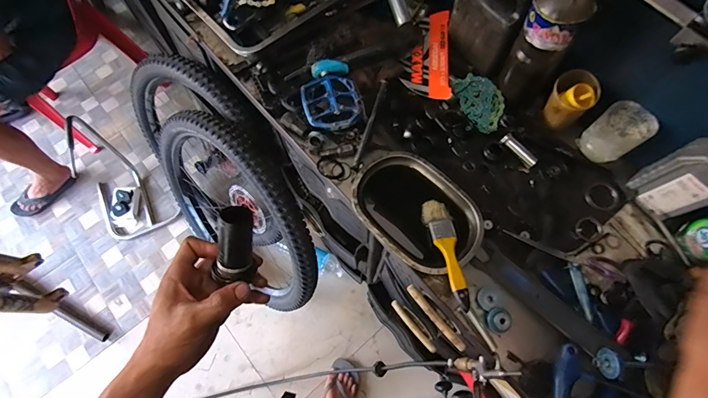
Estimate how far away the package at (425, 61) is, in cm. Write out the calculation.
Opposite edges: (436, 12), (439, 100)
Actual span ≈ 16.8 cm
Span in the image = √((439 - 436)² + (100 - 12)²) = 88 px
Focal length ≈ 370 px
Depth = focal length × actual span / span in the image = 370 × 16.8 / 88 = 70.6 cm
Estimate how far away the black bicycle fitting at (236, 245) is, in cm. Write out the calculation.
Opposite edges: (234, 205), (234, 282)
Actual span ≈ 7.5 cm
Span in the image = 282 - 205 = 77 px
Depth = focal length × actual span / span in the image = 370 × 7.5 / 77 = 36.0 cm
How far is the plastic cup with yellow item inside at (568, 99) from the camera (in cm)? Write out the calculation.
Opposite edges: (543, 118), (595, 76)
Actual span ≈ 11.2 cm
Span in the image = √((595 - 543)² + (118 - 76)²) = 67 px
Depth = focal length × actual span / span in the image = 370 × 11.2 / 67 = 61.9 cm
